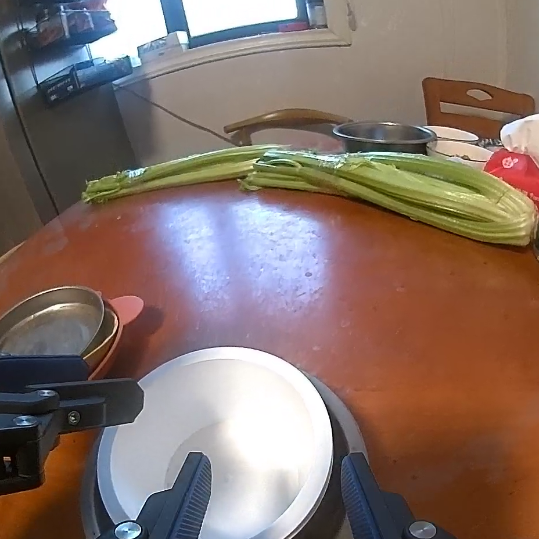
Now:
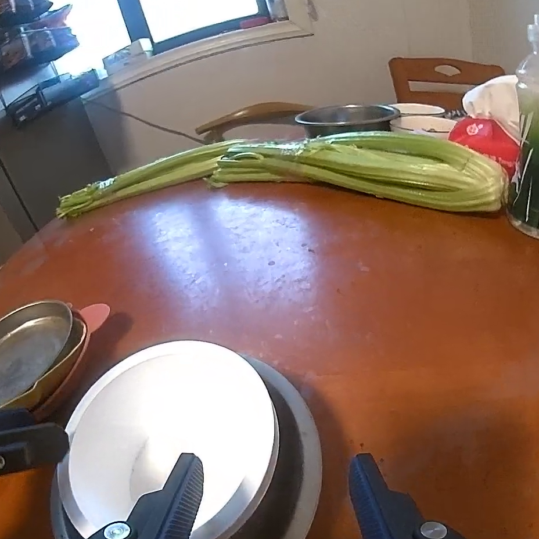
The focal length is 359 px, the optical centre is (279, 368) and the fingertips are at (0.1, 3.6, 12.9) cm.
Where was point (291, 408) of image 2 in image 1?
[341, 423]
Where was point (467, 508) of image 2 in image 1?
[488, 526]
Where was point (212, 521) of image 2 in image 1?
[262, 534]
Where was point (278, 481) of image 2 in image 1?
[327, 500]
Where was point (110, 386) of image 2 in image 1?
[166, 380]
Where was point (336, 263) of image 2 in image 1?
[372, 281]
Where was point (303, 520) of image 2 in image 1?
out of view
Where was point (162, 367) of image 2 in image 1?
[227, 371]
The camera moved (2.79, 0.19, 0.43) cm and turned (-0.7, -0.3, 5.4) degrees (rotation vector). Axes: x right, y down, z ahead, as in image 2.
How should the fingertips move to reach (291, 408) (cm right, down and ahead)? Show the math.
Match in image 1: (341, 423)
Lens distortion: small
Without the rotation = (341, 423) rotated by (0.7, 0.3, -5.4) degrees = (348, 412)
Shift in x = 348 - 291 = 57 px
Pixels from centre = 348 - 279 = 69 px
Depth = (focal length × move right - pixels from centre × move ahead) / shift = (359 × 2.79 - 69 × 0.43) / 57 = (1001.61 - 29.67) / 57 = 971.94 / 57 = 17.1 cm
Right of the camera = (x - centre x) × depth / focal length = (291 - 279) × 17.1 / 359 = 0.6 cm
Down from the camera = (y - centre y) × depth / focal length = (408 - 368) × 17.1 / 359 = 1.9 cm
From the fingertips = (right, down, depth) - fingertips = (0.6, 1.9, 17.1) - (0.1, 3.6, 12.9) = (0.5, -1.7, 4.2) cm
Between the fingers? no
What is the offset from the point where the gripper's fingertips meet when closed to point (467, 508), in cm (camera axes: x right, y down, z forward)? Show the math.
Match in image 1: (488, 526)
Lens distortion: too large to triangulate
Depth ≈ 15.7 cm
Right of the camera ≈ 9.7 cm
Down from the camera ≈ 7.2 cm
From the fingertips = (right, down, depth) - fingertips = (9.7, 7.2, 15.7) - (0.1, 3.6, 12.9) = (9.6, 3.6, 2.8) cm
Between the fingers? no
